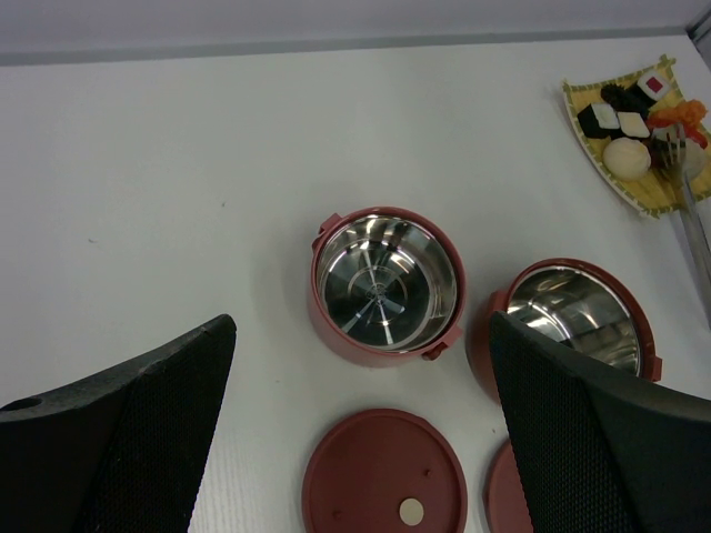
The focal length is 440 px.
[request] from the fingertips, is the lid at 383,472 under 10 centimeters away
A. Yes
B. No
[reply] B
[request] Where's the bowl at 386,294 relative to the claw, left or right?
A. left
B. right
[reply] B
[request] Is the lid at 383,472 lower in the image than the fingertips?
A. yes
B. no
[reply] A
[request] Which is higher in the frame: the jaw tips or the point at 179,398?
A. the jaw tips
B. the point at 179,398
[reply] A
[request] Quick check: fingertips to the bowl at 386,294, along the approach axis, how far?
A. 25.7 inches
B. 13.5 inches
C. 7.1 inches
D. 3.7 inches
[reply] C
